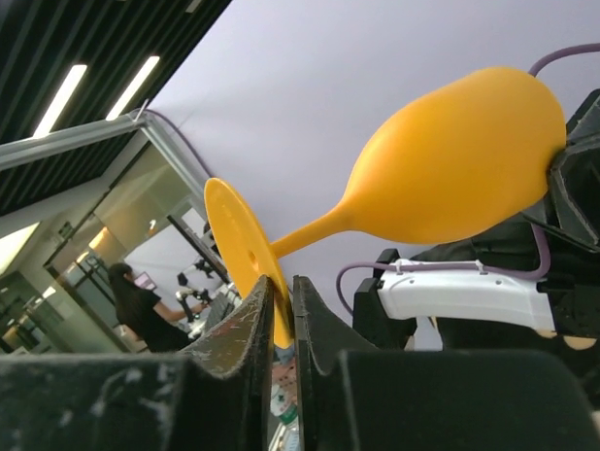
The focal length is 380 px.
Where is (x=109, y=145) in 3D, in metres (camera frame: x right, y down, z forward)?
(-2.112, -0.887, 4.176)

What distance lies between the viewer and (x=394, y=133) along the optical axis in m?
0.178

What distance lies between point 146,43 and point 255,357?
3.423 m

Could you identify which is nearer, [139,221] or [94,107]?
[94,107]

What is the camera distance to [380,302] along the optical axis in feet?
1.533

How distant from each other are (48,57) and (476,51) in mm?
2610

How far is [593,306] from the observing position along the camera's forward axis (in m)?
0.316

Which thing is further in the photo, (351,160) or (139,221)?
(139,221)

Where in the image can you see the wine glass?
[452, 168]

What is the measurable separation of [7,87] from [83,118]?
985mm

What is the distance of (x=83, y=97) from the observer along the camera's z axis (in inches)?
117.33

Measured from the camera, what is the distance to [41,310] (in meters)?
4.834

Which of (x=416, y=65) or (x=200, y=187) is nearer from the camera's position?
(x=416, y=65)

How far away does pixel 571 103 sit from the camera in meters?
0.636

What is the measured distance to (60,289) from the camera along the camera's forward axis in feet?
16.268

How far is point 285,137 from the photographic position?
2.769 feet

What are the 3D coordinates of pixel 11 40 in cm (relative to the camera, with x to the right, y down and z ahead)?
(-155.6, -99.7, 202.8)

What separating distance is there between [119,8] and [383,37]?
2.376m
